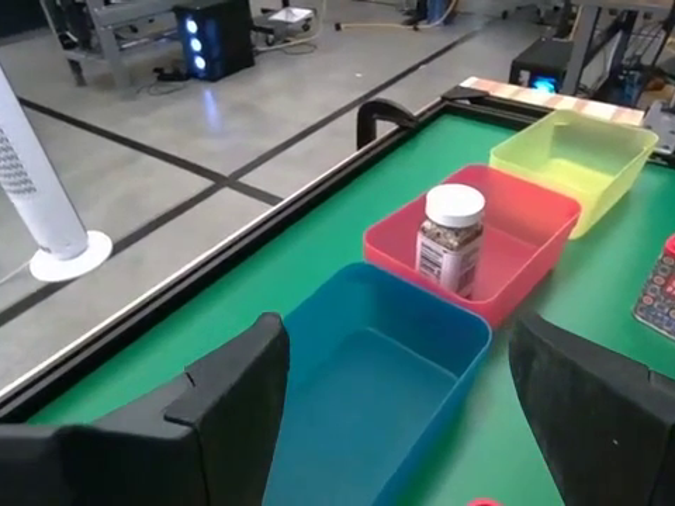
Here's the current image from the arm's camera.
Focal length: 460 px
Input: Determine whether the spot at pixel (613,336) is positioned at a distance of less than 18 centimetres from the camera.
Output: No
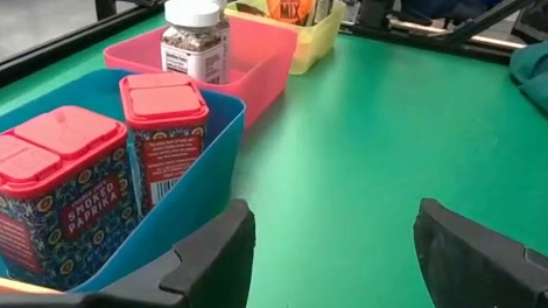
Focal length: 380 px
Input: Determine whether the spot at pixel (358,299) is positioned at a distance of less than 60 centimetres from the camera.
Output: Yes
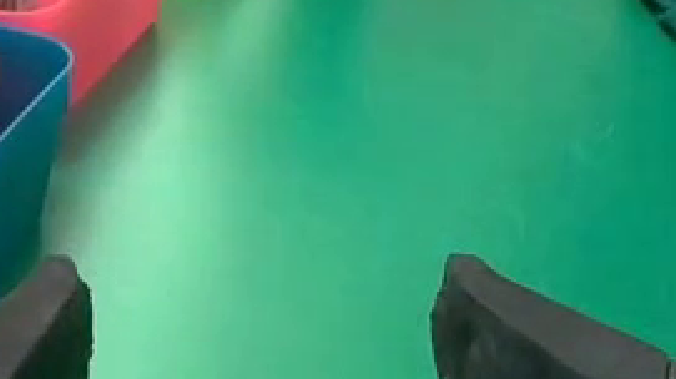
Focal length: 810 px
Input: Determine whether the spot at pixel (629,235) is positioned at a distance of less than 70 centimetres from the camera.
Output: Yes
